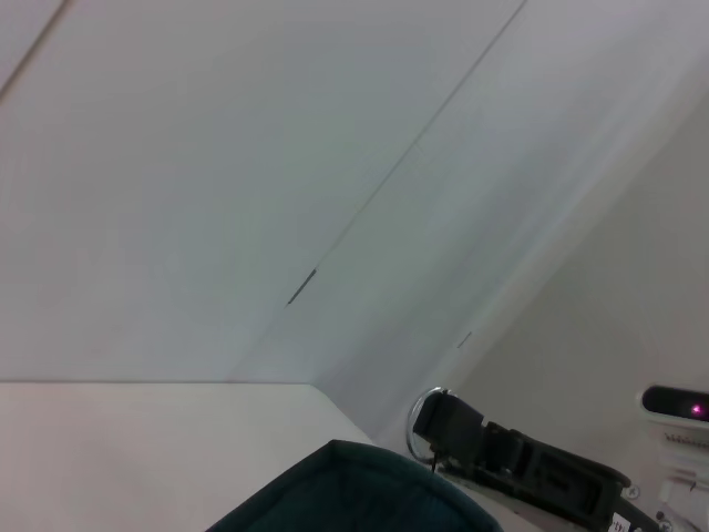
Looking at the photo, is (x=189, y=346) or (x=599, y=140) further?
(x=599, y=140)

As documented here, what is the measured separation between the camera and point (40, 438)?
0.414 meters

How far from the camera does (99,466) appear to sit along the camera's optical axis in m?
0.433

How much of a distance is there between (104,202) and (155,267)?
3.26 inches

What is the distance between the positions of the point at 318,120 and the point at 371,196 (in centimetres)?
15.0

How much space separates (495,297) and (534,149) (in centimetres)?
46.9

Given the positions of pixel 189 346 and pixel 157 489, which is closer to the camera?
pixel 157 489

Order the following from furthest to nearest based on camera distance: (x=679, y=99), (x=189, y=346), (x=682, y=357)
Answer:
(x=682, y=357) > (x=679, y=99) > (x=189, y=346)

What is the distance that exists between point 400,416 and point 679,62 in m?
0.812

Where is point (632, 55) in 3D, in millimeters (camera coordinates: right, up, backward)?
(381, 286, -913)

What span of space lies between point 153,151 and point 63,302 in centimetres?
11.3

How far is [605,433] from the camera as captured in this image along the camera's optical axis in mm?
1591

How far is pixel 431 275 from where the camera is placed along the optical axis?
2.954 ft

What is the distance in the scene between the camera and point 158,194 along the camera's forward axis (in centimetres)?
41.2

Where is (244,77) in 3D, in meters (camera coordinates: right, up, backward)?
(-0.061, 0.113, -0.399)

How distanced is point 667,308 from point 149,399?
1.370m

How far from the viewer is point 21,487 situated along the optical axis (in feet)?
1.215

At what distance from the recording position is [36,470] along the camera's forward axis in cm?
38.9

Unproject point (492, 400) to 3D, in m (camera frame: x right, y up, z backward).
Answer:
(0.354, -0.322, -1.656)

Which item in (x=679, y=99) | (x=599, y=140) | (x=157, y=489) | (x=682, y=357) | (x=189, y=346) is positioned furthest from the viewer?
(x=682, y=357)

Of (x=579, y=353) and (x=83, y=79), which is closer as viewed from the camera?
(x=83, y=79)

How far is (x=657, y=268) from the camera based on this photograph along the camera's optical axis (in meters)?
1.588

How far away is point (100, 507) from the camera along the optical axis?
402 mm
